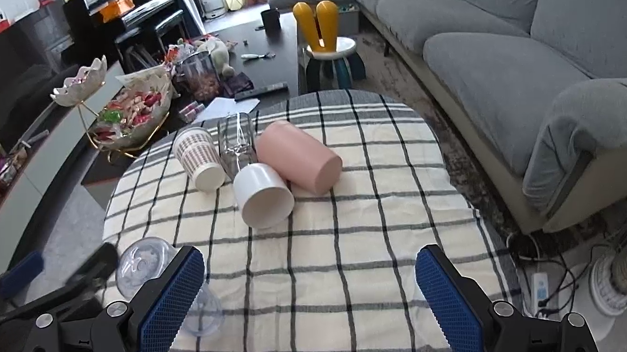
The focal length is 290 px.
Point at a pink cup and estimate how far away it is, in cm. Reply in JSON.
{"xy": [298, 157], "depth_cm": 36.7}
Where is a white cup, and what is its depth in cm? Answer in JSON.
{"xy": [264, 197], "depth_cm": 33.6}
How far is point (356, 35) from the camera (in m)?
2.121
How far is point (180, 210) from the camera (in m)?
0.413
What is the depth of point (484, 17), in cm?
109.6
